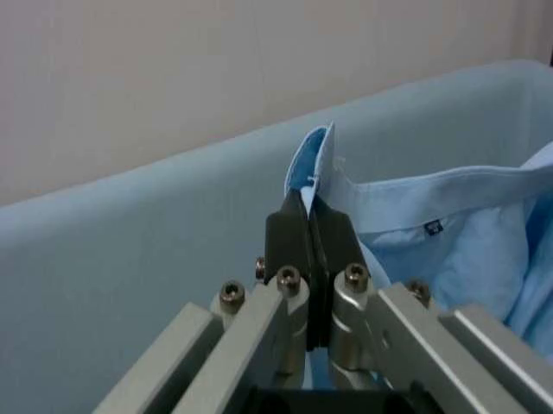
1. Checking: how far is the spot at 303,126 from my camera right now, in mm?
595 mm
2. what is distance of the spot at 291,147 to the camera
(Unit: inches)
22.7 in
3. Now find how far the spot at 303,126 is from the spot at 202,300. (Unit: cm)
35.0 cm
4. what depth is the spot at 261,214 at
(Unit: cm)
58.5 cm
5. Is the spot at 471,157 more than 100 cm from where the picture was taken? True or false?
False
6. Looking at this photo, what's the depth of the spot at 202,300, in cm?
59.4 cm
